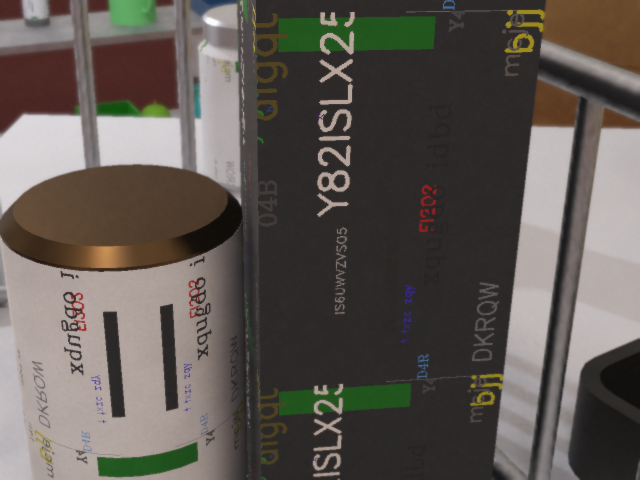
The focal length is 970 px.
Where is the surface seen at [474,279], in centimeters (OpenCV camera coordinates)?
(4.1, 1.0, 25.8)

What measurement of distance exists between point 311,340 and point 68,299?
0.06 m

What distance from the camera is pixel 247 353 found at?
12.50 inches

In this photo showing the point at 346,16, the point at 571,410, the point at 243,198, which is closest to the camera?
the point at 346,16

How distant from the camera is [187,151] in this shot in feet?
1.54

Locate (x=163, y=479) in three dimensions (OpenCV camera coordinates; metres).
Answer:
(-0.043, 0.066, 0.270)

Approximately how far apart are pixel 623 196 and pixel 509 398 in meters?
0.25

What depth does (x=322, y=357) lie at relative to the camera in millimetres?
261

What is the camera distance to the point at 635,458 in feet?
1.08

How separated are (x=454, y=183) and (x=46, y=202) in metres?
0.11

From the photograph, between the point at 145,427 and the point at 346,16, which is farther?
the point at 145,427

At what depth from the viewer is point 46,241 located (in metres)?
0.24

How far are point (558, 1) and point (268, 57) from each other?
1.50 m

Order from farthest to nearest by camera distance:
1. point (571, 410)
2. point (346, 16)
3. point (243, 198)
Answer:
point (571, 410)
point (243, 198)
point (346, 16)

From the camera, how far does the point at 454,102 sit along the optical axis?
23.6cm

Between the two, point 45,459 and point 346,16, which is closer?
point 346,16

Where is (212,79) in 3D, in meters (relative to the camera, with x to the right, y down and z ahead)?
(-0.063, -0.094, 0.571)

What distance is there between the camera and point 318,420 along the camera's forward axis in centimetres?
27.0

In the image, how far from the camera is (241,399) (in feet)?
0.94

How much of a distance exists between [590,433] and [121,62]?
10.325ft

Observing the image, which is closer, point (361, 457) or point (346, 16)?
point (346, 16)

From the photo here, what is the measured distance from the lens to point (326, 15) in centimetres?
22.3

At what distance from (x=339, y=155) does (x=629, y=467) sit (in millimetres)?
169
